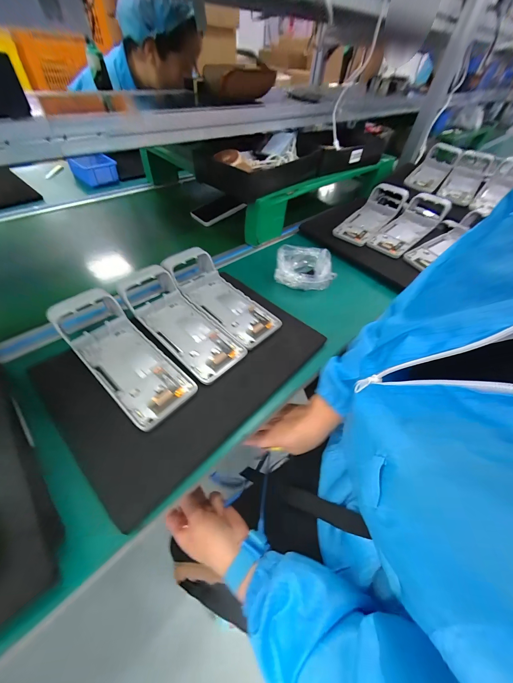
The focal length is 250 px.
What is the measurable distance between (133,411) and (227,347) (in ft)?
0.479

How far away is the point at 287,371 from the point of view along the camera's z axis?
37.0cm

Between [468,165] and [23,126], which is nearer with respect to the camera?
[23,126]

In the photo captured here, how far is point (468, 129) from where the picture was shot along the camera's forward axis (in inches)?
54.10

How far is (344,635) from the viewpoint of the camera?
0.225 metres

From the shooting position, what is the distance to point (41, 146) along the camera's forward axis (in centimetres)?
35.2

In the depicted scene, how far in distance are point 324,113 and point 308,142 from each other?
0.084 meters

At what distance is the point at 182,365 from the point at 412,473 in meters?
0.276

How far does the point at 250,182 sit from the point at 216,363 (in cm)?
46.1

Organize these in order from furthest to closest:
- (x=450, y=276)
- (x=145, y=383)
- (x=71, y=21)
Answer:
(x=71, y=21)
(x=145, y=383)
(x=450, y=276)

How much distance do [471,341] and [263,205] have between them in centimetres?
48.5

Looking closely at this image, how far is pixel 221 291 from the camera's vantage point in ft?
1.486

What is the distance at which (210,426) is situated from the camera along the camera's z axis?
306mm

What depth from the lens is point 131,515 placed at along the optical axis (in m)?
0.241

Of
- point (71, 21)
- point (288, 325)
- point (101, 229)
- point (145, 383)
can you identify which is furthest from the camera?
point (101, 229)

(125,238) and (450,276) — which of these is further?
(125,238)

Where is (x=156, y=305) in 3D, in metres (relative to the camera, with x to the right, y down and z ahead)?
(-0.161, -0.058, 0.409)

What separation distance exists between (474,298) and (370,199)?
1.977 ft

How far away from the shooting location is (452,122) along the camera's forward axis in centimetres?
143.0

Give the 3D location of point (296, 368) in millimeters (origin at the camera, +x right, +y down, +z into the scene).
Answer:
(59, 40, 375)

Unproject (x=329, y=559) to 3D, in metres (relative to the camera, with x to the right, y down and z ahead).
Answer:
(0.091, 0.273, 0.317)

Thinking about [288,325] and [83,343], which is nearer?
[83,343]

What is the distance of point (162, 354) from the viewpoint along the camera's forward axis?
0.353m
